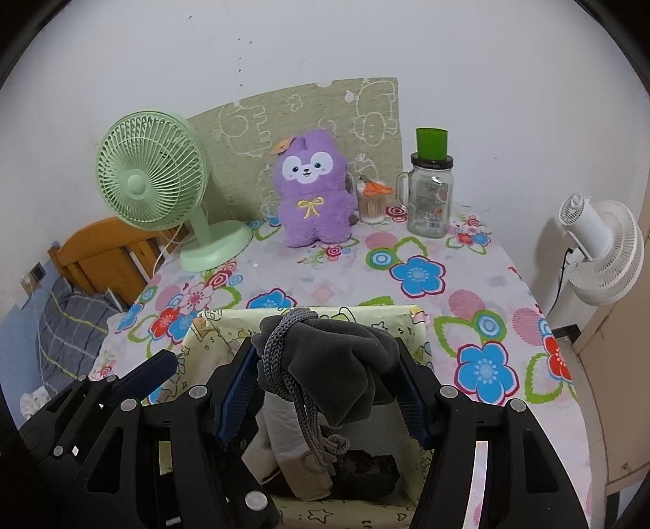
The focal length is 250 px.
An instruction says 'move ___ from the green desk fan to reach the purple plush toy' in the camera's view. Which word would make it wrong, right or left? Left.
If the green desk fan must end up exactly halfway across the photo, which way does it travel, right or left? Right.
